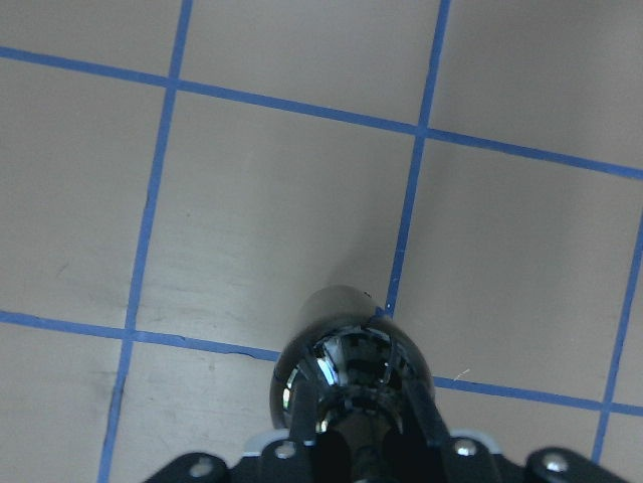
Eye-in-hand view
Estimate how far from the lens the surface at (356,196) is. Use millimetres. Answer: 449mm
In this picture, how far from the camera is the surface at (339,390)? Use millimetres. Answer: 165mm
How far does the camera sit from the surface at (148,33)? Use millimetres. Answer: 430mm
So how far away from us is the surface at (122,130) in this picture? Use millimetres. Answer: 432mm
How far apart, point to point, are the surface at (122,130) and the surface at (356,196)? Use millimetres. Answer: 228mm
Estimate the camera's range to the surface at (313,91). Use millimetres. Answer: 443mm
Distance from camera to the surface at (600,393): does it exceed 900mm? Answer: Nope
Along the viewing direction, how far away is the surface at (250,325)? Use millimetres. Answer: 447mm
